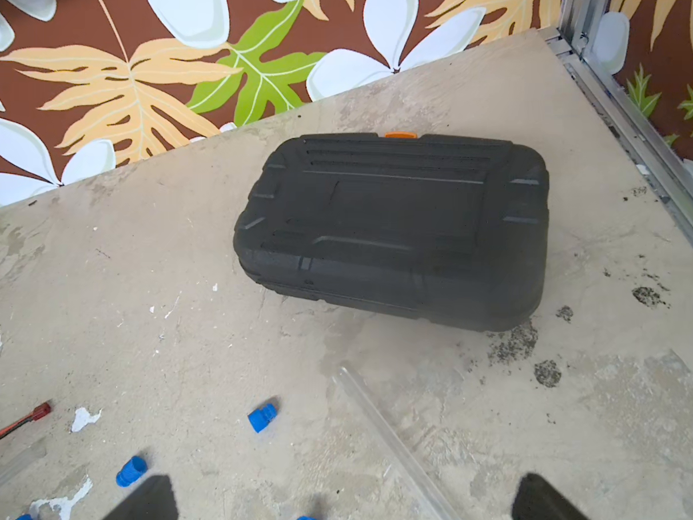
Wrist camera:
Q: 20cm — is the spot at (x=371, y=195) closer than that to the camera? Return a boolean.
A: False
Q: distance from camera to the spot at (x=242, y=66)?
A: Approximately 47.7cm.
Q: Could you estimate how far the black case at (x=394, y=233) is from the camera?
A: Approximately 29.0cm.
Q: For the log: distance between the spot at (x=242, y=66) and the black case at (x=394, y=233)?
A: Approximately 31.9cm.
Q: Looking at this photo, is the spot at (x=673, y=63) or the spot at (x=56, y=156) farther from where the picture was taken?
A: The spot at (x=56, y=156).
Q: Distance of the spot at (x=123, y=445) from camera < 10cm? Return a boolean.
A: False
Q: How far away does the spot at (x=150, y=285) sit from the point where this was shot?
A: Approximately 41.4cm.
